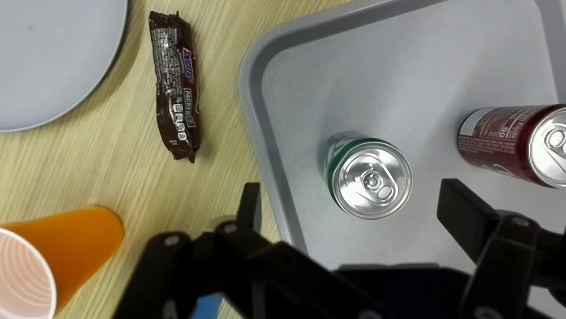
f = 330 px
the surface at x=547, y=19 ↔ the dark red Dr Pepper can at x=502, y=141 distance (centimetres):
14.8
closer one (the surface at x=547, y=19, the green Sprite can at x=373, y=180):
green Sprite can at x=373, y=180
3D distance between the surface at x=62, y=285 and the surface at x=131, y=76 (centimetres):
19.3
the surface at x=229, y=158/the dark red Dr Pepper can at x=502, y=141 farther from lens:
surface at x=229, y=158
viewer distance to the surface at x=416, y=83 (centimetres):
31.7
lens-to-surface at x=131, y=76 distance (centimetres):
32.7
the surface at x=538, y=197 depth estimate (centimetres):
32.3
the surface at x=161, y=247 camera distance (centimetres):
10.5
